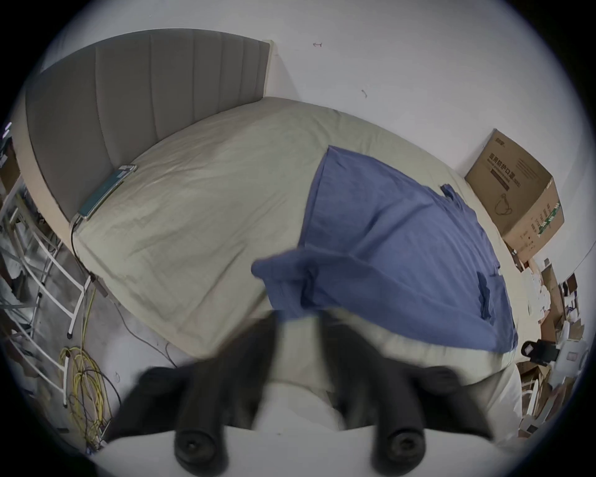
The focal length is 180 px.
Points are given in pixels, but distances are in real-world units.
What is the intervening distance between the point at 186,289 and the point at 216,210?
12.0cm

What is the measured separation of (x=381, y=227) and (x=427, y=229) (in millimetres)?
136

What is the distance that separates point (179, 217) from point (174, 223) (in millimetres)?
13

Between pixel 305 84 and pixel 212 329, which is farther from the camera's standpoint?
pixel 305 84

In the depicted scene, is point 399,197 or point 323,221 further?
point 399,197

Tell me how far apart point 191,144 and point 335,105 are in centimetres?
88.9

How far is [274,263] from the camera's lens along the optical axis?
168 mm

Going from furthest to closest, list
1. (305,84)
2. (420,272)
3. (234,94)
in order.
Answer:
(305,84) → (234,94) → (420,272)

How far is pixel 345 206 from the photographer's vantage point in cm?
28.8

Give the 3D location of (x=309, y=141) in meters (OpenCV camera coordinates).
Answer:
(0.030, -0.267, 0.435)

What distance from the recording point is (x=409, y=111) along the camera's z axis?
72.4cm

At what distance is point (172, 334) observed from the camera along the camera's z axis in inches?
4.90

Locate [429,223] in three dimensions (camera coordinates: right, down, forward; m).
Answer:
(0.283, -0.035, 0.314)

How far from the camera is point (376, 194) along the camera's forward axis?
13.07 inches

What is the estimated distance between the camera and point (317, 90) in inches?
31.08

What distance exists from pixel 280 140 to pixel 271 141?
27 mm

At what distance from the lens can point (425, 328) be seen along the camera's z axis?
149 millimetres

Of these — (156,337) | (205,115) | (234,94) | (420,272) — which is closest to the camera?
(156,337)

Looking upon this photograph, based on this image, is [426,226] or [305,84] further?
[305,84]

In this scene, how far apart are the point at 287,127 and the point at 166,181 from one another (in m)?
0.398

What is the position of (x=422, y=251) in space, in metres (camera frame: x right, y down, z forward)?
(0.218, 0.020, 0.260)

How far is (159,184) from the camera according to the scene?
24.1 centimetres

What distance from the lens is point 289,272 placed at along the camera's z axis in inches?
6.53
